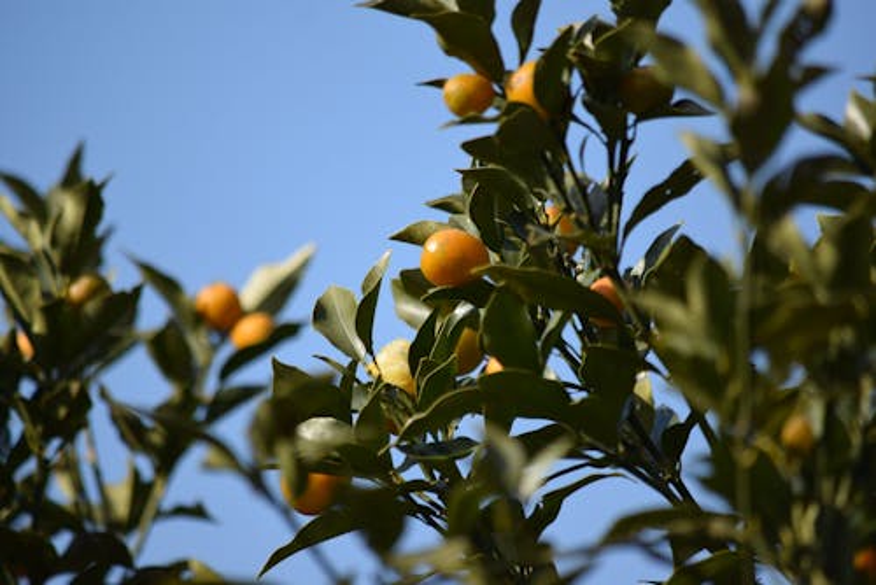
real length of the green leaf at (552, 291)?
Around 6.4 cm.
Grasp planning: width of the orange fruit at (452, 258)?
Around 3.4 cm.
If I'm looking through this camera, how far away is the orange fruit at (452, 258)?
Around 88.7 cm.
Tell me the distance between the dark green leaf at (370, 302) and the green leaf at (552, 291).
Around 14.3 cm.
Estimate the distance between the camera and the dark green leaf at (370, 302).
Around 90.9 cm.
